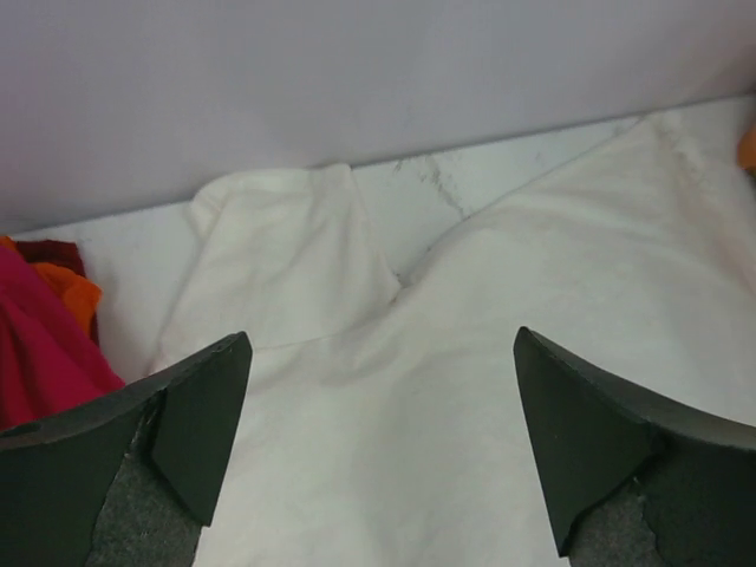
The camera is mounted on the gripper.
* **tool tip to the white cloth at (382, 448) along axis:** 66 millimeters
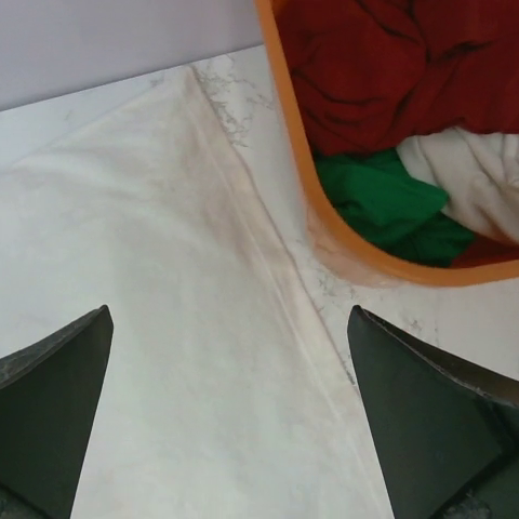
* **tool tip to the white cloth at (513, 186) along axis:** 153 millimeters
